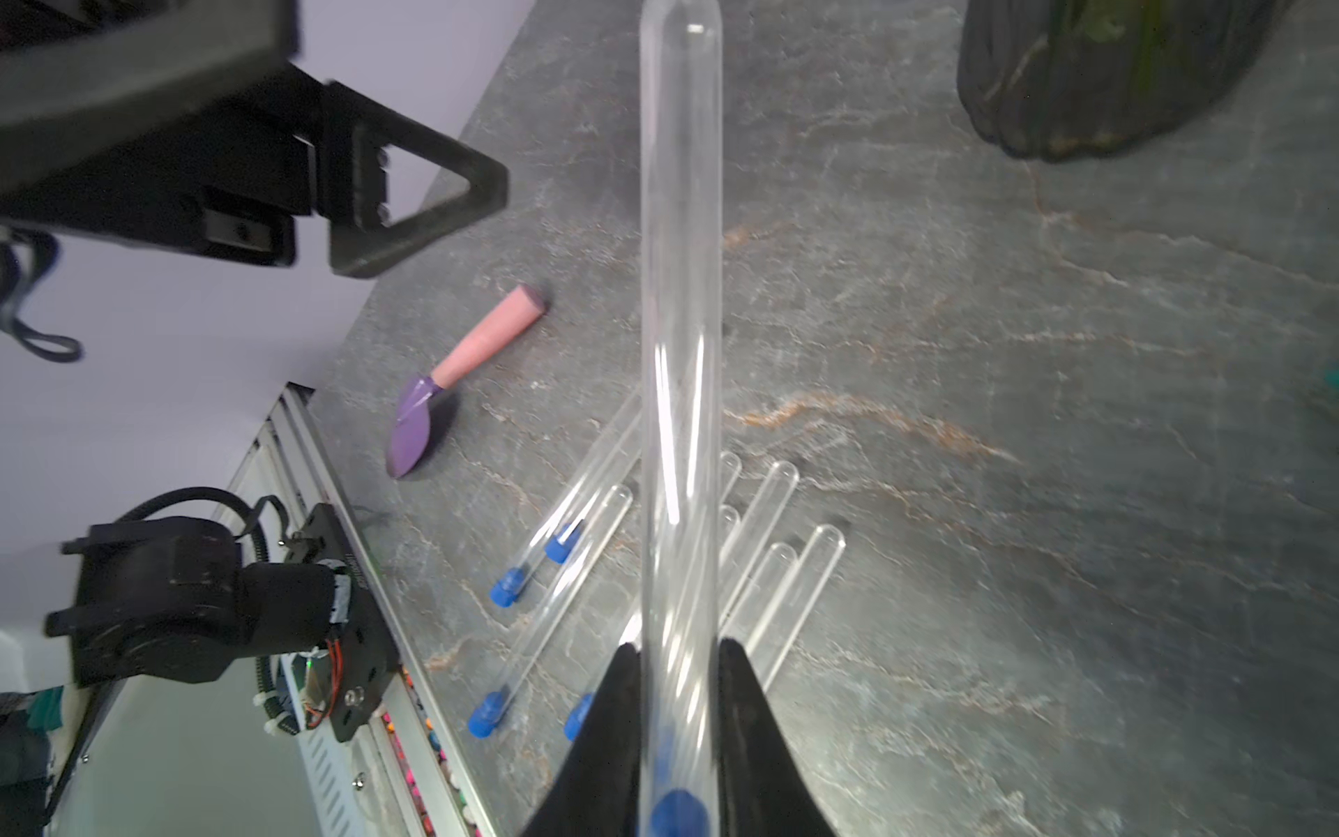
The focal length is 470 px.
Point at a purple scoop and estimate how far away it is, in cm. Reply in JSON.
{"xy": [411, 428], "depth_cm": 37.6}
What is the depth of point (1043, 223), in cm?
20.8
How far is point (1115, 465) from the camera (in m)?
0.175
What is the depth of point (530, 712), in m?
0.272
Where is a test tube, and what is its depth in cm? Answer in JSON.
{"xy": [611, 510], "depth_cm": 27.9}
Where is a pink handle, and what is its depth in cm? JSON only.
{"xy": [518, 309], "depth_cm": 35.0}
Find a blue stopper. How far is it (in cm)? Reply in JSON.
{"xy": [485, 716], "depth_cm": 27.1}
